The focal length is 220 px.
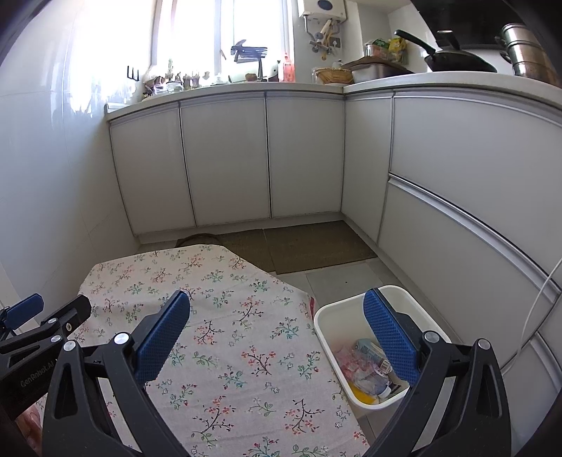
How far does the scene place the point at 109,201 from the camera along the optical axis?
804 millimetres

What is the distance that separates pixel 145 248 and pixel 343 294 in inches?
41.77

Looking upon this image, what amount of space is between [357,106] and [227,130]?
609 millimetres

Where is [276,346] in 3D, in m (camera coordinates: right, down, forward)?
(-0.001, 0.184, 0.317)

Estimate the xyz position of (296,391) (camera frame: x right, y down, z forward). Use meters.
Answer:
(0.028, 0.224, 0.244)

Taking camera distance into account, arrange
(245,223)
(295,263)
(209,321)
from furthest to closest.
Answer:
(245,223), (295,263), (209,321)

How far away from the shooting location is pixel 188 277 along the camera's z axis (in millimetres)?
469

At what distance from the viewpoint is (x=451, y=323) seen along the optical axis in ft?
1.462

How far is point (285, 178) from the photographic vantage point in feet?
3.478

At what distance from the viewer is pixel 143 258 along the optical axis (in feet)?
1.701

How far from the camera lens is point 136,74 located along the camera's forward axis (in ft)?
2.938

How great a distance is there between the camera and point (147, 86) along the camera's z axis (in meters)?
1.074

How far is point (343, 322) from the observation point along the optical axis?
0.400 m

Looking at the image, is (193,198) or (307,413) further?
(193,198)

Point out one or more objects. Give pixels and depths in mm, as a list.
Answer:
- white bin (324, 322): 381 mm
- trash (366, 368): 408 mm

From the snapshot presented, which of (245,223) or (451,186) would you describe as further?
(245,223)

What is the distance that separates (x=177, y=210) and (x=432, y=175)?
1.107 m

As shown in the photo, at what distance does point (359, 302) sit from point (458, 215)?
370mm
